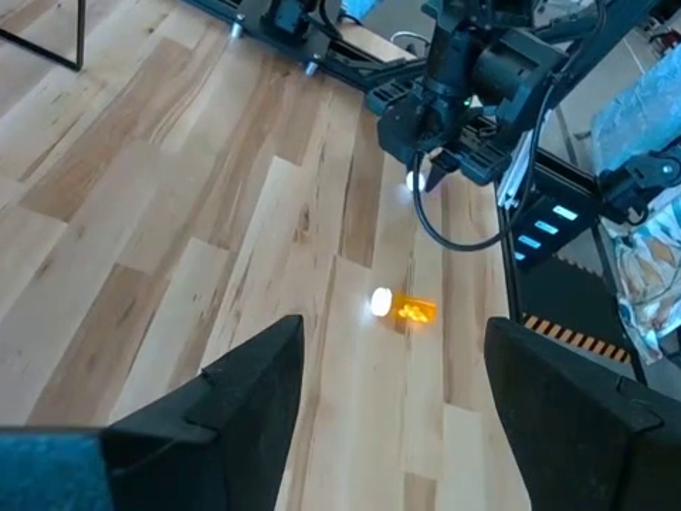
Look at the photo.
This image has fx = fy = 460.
Distance from camera: which is greater, the point at <82, 356> or the point at <359, 256>?
the point at <359, 256>
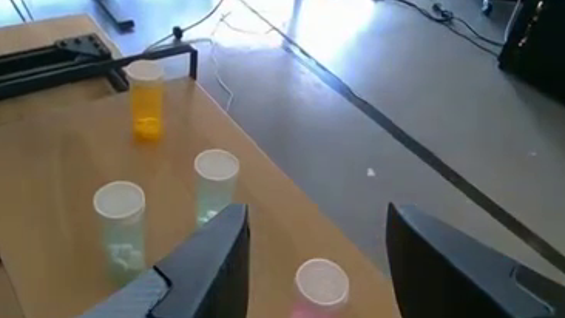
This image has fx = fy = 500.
Distance from camera: which is greater, the point at <181, 207> or the point at <485, 39>?
the point at <485, 39>
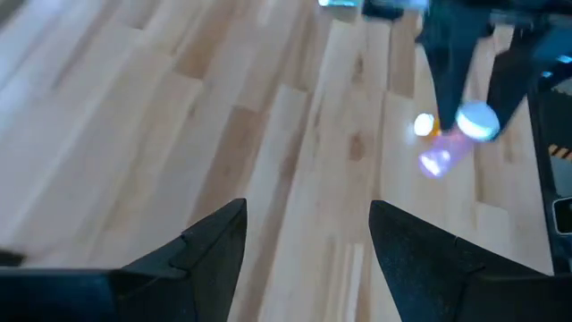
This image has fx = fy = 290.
Distance from camera: which is greater, the point at <165, 142> or the point at <349, 102>?
the point at <349, 102>
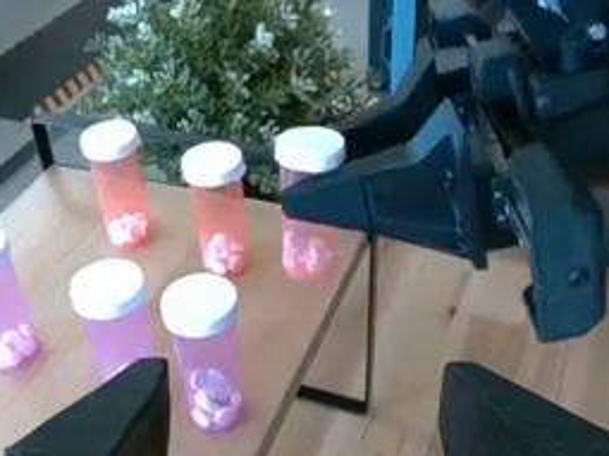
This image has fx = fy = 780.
Distance from camera: which is greater, the point at <197, 242> or the point at <342, 163>?
the point at <197, 242>
